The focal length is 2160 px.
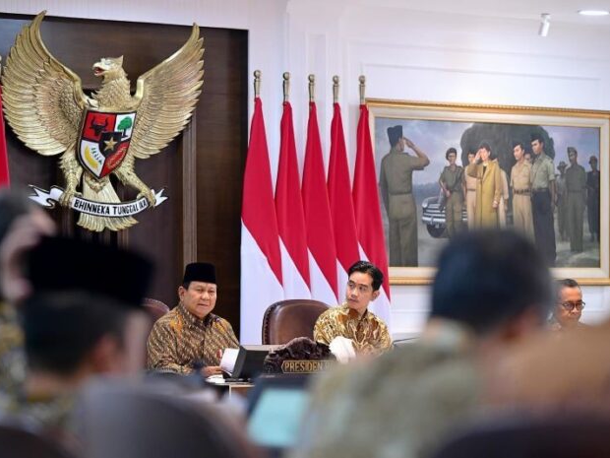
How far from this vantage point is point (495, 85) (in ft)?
60.8

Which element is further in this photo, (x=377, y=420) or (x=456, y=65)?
(x=456, y=65)

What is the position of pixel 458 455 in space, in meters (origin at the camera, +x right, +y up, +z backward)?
(0.16, -0.24, -2.31)

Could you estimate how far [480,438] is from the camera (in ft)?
7.46

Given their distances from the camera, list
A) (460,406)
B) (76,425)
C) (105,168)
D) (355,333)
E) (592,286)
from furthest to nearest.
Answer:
(592,286), (105,168), (355,333), (76,425), (460,406)

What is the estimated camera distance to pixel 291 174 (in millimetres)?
16581

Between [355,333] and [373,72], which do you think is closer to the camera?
[355,333]

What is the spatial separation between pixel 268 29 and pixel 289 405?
40.7ft

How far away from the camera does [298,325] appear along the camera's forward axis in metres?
14.3

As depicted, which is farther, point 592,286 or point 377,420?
point 592,286

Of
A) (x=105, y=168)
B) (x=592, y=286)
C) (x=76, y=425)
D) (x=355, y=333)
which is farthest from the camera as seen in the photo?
(x=592, y=286)

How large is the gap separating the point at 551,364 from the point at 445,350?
0.48 ft

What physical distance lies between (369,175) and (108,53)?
7.65 feet

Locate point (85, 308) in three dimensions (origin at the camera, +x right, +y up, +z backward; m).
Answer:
(-0.38, -0.14, -3.73)

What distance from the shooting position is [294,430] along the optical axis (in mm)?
4552

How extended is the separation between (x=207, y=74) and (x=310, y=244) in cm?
157

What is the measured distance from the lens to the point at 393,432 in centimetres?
286

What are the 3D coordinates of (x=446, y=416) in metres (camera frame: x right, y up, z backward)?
(0.18, -0.24, -2.83)

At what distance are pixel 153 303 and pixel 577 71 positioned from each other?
6.45 m

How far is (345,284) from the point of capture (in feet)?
56.0

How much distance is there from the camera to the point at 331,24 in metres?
17.2

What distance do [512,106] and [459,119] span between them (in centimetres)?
57

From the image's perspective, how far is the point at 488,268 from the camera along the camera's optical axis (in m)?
3.10
